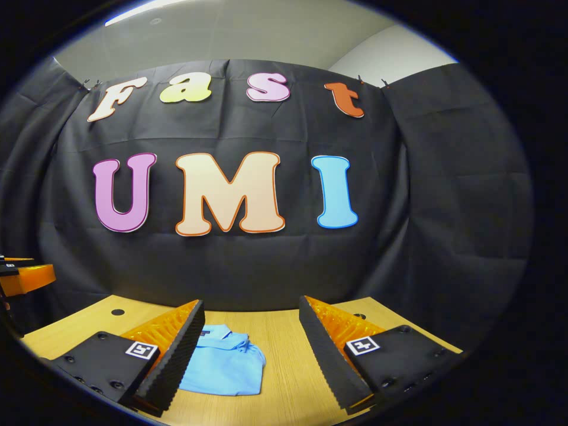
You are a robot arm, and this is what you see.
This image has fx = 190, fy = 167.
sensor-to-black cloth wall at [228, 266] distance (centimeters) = 57
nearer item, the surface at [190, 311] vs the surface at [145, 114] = surface at [190, 311]
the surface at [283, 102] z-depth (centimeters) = 69
